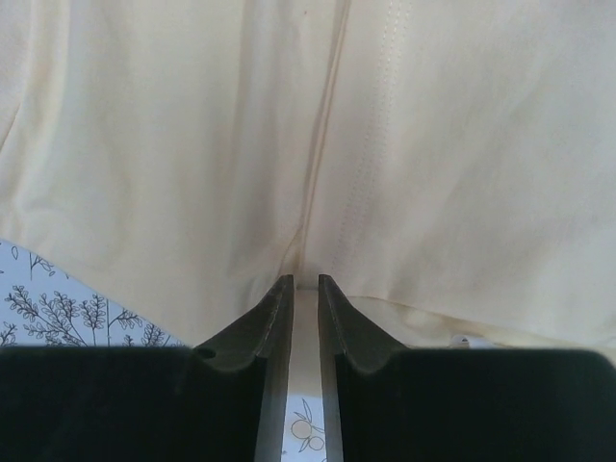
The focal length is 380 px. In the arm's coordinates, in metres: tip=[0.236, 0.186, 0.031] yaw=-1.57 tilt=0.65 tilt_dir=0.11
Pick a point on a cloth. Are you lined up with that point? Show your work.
Cloth: pixel (414, 151)
Spot straight below the gripper: (308, 272)
Offset right in the picture: about 0.042 m
Offset up in the picture: about 0.051 m
Picture right, in the arm's axes = (cos(yaw), sin(yaw)) = (cos(-1.57), sin(-1.57)) = (0.001, -1.000)
Picture up, in the arm's axes = (-sin(yaw), cos(yaw)) = (1.000, 0.001)
Move = offset right * picture right + offset up * picture up = 0.042 * (0.001, -1.000) + 0.051 * (1.000, 0.001) = (0.051, -0.042) m
Target = tip + move = (0.236, 0.186) + (0.051, -0.042) = (0.287, 0.144) m
Length of the move = sqrt(0.051^2 + (-0.042)^2) = 0.066 m
Lined up (within 0.02 m)? 0.066 >= 0.02, so no
